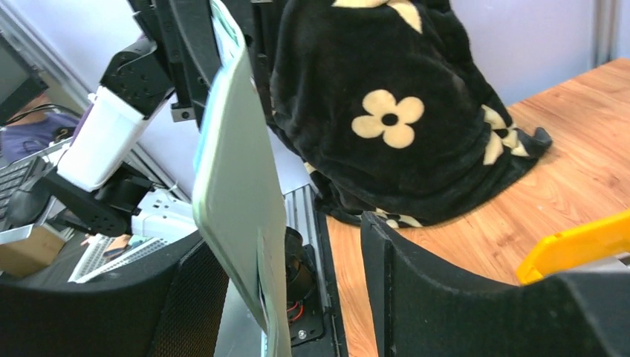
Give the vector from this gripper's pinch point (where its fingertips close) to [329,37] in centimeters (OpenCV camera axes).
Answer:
(3.0, -20.9, 28.7)

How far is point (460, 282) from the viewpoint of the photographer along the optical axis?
0.221 ft

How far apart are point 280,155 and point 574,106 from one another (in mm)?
625

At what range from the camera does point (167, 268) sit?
8.0 centimetres

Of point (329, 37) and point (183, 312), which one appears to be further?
point (329, 37)

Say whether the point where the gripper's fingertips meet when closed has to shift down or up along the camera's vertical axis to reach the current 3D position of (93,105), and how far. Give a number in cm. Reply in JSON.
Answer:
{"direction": "up", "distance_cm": 9.8}

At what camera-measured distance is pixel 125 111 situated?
0.347 metres

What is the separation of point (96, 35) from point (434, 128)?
2.102 feet

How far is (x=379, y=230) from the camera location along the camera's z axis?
115 millimetres

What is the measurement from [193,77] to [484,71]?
686 mm

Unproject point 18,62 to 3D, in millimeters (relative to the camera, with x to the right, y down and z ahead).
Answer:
(-440, -171, 476)

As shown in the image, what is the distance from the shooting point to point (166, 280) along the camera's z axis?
7.8 centimetres

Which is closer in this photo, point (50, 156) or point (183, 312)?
point (183, 312)

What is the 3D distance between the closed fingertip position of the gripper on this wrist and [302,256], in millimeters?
422

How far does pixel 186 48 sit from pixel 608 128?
692 millimetres

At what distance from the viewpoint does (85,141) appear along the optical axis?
0.379m

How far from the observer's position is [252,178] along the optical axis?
4.60 inches

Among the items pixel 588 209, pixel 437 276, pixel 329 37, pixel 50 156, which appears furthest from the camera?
pixel 50 156

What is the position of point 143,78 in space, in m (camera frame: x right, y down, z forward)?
(-0.166, -0.096, 0.311)

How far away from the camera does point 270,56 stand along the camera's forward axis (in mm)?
482

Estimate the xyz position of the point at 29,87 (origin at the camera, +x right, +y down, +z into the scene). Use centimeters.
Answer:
(-45.5, -14.4, 51.0)

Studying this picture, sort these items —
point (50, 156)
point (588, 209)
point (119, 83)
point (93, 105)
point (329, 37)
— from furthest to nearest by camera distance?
point (50, 156) → point (588, 209) → point (329, 37) → point (93, 105) → point (119, 83)

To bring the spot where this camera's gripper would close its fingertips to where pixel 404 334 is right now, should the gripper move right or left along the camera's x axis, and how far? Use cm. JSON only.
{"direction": "right", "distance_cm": 3.0}

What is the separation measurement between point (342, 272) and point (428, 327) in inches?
21.25

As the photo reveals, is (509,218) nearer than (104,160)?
No

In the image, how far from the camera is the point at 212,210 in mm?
73

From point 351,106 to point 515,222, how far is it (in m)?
0.318
